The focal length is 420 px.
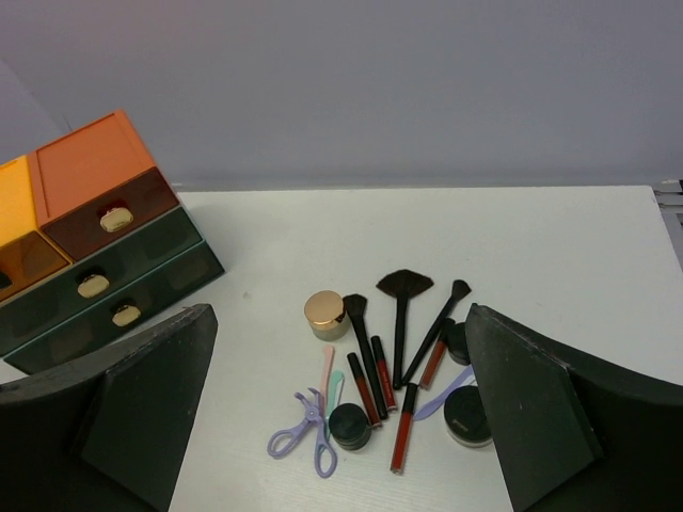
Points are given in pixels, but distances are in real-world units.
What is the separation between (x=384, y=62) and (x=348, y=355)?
0.435 meters

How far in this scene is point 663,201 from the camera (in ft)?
2.122

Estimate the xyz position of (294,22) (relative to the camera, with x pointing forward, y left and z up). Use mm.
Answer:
(616, 64, 342)

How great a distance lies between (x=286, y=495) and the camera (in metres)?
0.471

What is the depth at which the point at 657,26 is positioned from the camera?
1.690 feet

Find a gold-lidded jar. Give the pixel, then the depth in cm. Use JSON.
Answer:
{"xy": [326, 312], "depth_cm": 57.2}

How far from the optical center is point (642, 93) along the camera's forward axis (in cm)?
57.9

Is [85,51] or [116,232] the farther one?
[85,51]

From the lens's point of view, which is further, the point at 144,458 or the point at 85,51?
the point at 85,51

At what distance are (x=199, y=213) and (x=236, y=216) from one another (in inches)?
3.52

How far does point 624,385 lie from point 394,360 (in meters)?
0.486

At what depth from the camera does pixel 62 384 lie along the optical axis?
0.076 metres

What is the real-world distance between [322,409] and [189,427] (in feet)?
1.405

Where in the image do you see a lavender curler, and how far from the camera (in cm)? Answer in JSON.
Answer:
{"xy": [312, 412], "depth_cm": 52.6}

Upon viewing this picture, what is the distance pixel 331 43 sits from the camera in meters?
0.628

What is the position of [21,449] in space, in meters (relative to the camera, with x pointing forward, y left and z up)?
(0.061, 0.046, -0.028)

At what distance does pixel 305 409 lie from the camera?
531mm

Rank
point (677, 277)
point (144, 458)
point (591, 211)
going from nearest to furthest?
point (144, 458), point (677, 277), point (591, 211)

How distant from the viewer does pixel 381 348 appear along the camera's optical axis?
1.836ft
